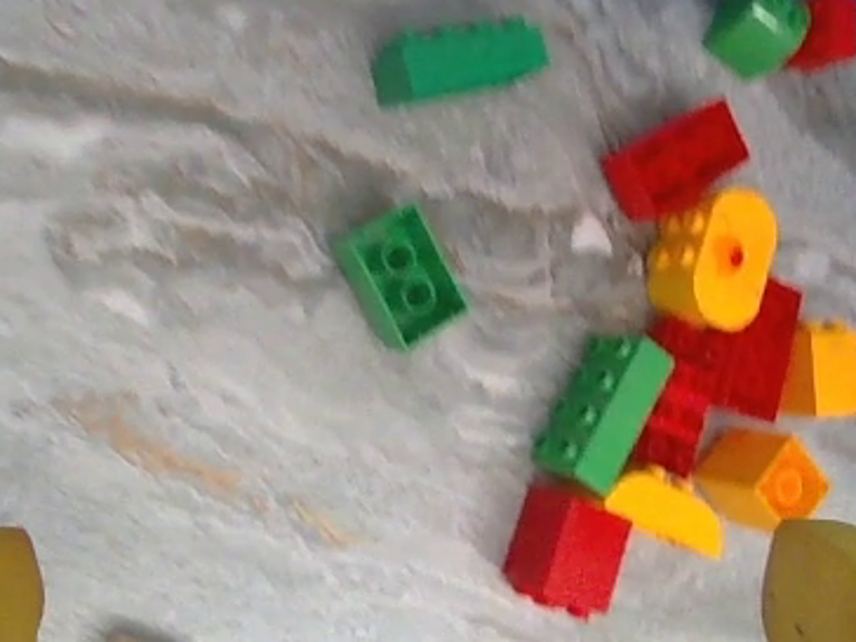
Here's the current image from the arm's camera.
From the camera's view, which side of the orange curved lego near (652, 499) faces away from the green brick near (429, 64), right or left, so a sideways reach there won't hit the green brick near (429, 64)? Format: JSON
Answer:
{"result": "right"}
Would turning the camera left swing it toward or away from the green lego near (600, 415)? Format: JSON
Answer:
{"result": "away from"}
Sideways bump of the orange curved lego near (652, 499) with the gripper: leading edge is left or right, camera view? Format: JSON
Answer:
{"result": "right"}
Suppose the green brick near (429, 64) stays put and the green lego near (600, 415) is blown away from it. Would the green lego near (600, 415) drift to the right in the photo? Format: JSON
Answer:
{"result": "yes"}
